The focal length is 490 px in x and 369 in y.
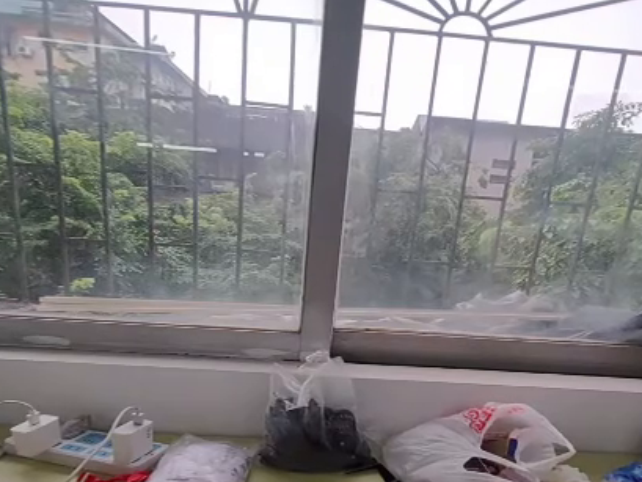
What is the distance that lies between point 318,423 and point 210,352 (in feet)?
0.99

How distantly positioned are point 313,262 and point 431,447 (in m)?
0.40

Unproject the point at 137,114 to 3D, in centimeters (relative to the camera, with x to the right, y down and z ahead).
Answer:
(-230.2, -205.9, 722.9)

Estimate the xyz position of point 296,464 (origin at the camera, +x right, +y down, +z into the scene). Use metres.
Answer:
(-0.036, 0.401, 0.615)

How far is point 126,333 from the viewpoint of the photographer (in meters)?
0.83

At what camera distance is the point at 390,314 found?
3.611 feet

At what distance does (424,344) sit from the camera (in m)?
0.91

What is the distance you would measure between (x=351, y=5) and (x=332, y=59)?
0.08 meters

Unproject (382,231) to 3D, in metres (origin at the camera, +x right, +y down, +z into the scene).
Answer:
(0.872, -0.147, 6.845)

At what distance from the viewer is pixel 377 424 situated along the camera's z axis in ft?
2.34

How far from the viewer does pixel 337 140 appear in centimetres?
75.6

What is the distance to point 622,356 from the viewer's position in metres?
0.82

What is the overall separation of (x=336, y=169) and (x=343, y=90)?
0.446ft

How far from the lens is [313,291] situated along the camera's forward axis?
77.8 cm

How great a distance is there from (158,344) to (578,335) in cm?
76.6

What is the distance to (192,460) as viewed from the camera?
1.947 feet

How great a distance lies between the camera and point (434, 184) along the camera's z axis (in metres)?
6.27
